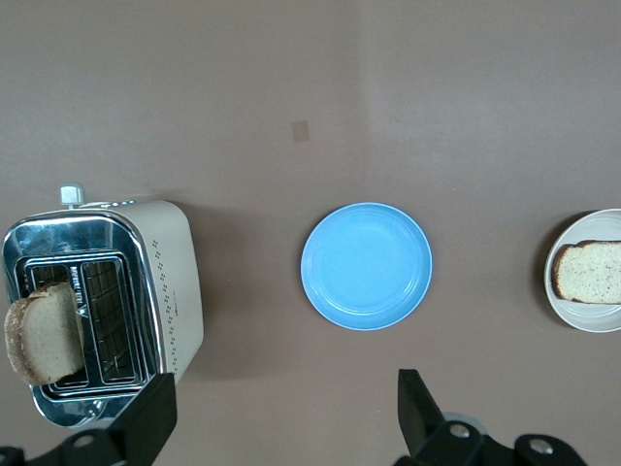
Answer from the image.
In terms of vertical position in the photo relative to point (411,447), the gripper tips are further up.
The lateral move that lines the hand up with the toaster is 19 cm left.
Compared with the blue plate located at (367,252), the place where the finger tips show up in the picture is lower.
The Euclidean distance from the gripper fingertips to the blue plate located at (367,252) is 43 cm.
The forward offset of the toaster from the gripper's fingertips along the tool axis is 23 cm.
